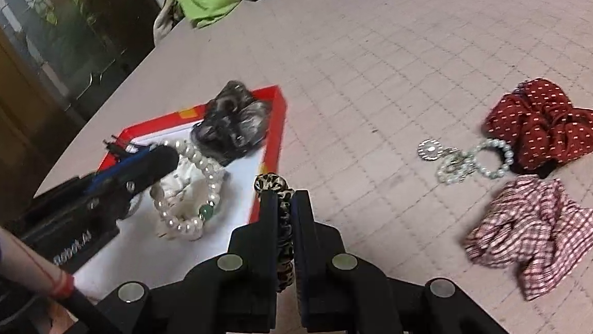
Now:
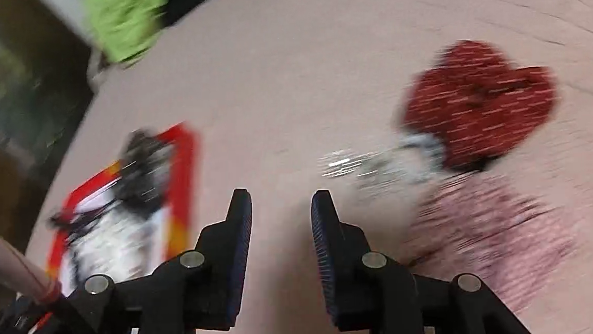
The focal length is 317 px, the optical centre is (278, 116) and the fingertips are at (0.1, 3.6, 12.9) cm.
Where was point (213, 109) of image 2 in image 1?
[300, 84]
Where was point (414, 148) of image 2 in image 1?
[493, 150]
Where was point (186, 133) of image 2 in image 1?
[281, 96]
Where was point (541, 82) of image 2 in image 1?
out of view
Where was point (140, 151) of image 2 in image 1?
[234, 100]
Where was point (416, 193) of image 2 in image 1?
[492, 184]
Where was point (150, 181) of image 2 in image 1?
[240, 129]
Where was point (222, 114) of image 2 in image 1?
[310, 90]
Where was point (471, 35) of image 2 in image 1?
[542, 76]
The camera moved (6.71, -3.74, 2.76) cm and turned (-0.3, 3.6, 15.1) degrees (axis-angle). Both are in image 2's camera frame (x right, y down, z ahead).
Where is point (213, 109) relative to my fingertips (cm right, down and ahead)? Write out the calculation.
Match in image 1: (300, 84)
Lens distortion: small
Without the rotation = (300, 84) rotated by (0.3, -3.6, -15.1) degrees = (271, 80)
Shift in x = 271 - 213 = 58 px
Pixels from centre = 271 - 278 = -7 px
Depth = (focal length × move right - pixels from centre × move ahead) / shift = (317 × 6.71 - (-7) × 2.76) / 58 = (2127.07 - (-19.32)) / 58 = 2146.39 / 58 = 37.0 cm
Right of the camera = (x - centre x) × depth / focal length = (213 - 278) × 37.0 / 317 = -7.6 cm
Down from the camera = (y - centre y) × depth / focal length = (109 - 116) × 37.0 / 317 = -0.8 cm
Offset = (right, down, depth) - fingertips = (-7.6, -0.8, 37.0) - (0.1, 3.6, 12.9) = (-7.7, -4.4, 24.1) cm
Between the fingers? no
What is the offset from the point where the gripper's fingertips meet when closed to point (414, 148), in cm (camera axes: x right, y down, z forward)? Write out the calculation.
Match in image 1: (493, 150)
Lens distortion: too large to triangulate
Depth ≈ 19.5 cm
Right of the camera ≈ 9.0 cm
Down from the camera ≈ 2.1 cm
Offset = (right, down, depth) - fingertips = (9.0, 2.1, 19.5) - (0.1, 3.6, 12.9) = (8.9, -1.5, 6.6) cm
Between the fingers? no
